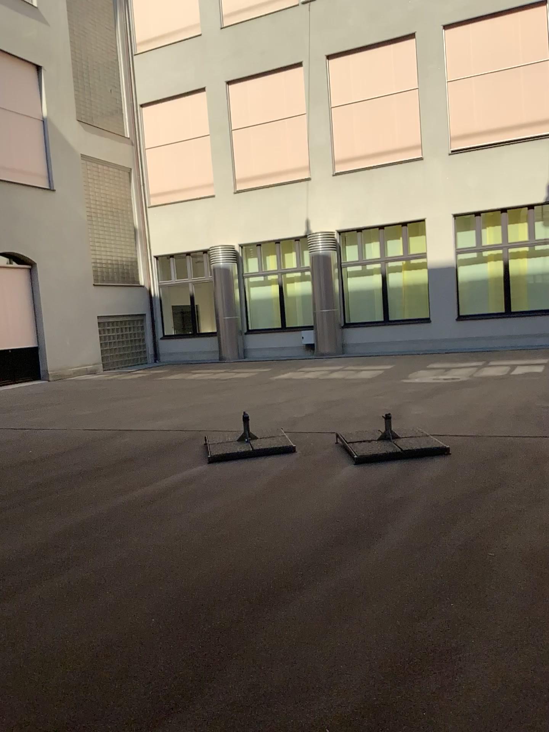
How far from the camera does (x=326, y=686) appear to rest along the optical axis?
7.79 feet

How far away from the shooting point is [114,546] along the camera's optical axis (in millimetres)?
3973

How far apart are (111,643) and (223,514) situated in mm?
1616

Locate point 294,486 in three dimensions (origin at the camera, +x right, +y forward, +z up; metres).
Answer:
(0.15, 4.85, -0.97)

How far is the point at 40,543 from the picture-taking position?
4125 mm

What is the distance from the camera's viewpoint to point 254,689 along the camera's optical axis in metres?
2.40

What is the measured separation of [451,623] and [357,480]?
6.99 feet

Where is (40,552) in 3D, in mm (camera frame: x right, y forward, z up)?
(-1534, 3982, -1224)

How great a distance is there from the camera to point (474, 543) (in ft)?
11.6

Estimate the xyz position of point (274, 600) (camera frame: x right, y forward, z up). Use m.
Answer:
(-0.01, 3.09, -1.20)

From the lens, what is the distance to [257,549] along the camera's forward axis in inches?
148

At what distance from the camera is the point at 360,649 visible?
2598 mm

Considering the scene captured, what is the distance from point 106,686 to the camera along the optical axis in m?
2.51

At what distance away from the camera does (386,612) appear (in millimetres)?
2879

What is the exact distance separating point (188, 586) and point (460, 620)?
1429mm
